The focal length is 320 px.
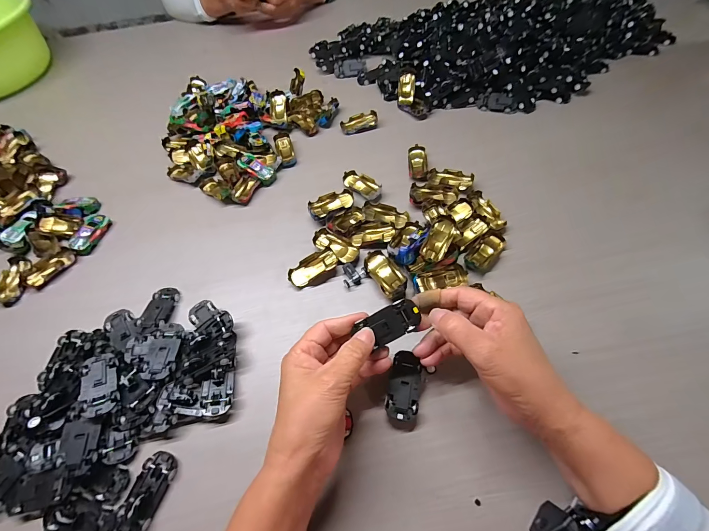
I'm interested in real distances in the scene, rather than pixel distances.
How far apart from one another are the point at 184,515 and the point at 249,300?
0.698 ft

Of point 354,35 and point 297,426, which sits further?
point 354,35

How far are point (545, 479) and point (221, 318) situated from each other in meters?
0.348

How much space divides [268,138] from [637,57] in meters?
0.714

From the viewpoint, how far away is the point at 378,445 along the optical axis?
11.76 inches

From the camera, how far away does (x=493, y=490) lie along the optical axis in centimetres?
27.8

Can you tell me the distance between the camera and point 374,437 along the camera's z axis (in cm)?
30.3

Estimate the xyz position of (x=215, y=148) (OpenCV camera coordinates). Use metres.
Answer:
(-0.226, -0.190, 0.517)

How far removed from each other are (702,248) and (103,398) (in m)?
0.741

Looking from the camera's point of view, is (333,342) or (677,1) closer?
(333,342)

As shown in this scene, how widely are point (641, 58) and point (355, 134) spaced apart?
0.576 metres

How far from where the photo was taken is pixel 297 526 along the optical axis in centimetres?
22.8

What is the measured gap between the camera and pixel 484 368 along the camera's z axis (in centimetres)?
23.9

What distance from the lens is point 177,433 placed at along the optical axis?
0.320 metres

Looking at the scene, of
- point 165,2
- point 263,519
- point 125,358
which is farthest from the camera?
point 165,2

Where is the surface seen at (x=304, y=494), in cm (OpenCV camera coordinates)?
(-3.6, 16.4, 22.8)

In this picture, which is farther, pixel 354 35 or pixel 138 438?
pixel 354 35

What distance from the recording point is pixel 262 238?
1.459ft

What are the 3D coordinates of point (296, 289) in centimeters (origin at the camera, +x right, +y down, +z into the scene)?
(-7.2, 3.0, 39.6)

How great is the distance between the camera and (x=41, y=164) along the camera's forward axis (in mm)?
525

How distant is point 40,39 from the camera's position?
71.6cm

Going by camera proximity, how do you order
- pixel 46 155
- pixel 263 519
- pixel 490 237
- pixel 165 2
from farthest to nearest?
pixel 165 2
pixel 46 155
pixel 490 237
pixel 263 519

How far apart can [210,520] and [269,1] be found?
93.1 cm
